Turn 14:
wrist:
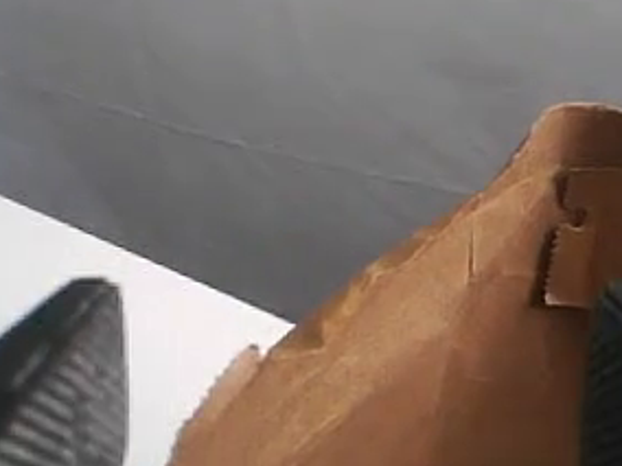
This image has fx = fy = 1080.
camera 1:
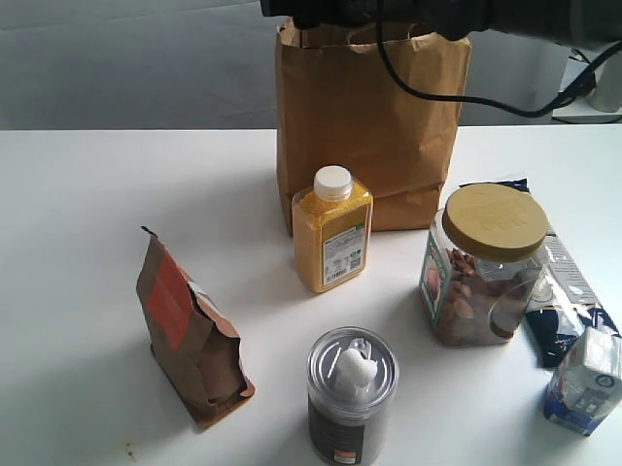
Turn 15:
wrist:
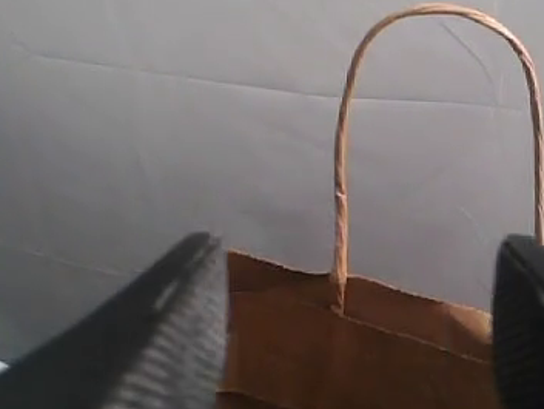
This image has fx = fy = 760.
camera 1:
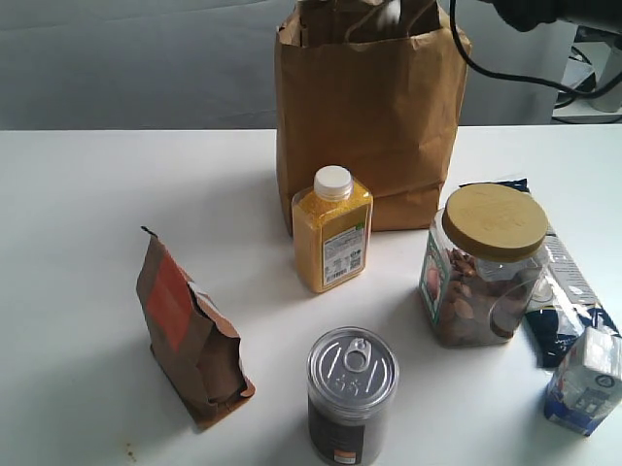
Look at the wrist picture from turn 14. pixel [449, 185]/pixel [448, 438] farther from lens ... pixel [449, 185]
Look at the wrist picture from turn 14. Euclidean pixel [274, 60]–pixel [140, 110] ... 15.6cm
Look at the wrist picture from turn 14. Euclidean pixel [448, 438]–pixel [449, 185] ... 44.9cm
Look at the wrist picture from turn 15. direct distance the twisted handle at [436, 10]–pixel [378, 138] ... 12.4cm
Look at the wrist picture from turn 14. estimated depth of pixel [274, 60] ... 74.6cm
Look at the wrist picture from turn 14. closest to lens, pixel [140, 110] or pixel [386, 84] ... pixel [386, 84]
